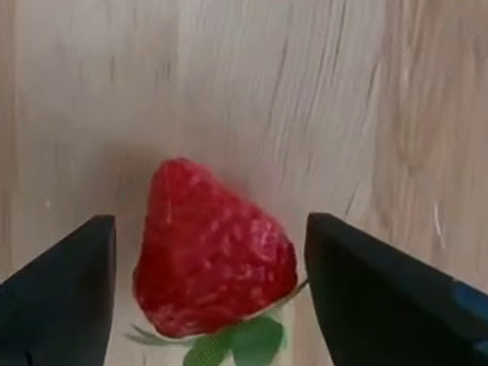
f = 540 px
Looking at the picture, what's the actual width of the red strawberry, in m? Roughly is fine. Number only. 0.03
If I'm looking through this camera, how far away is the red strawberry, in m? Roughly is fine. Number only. 0.09
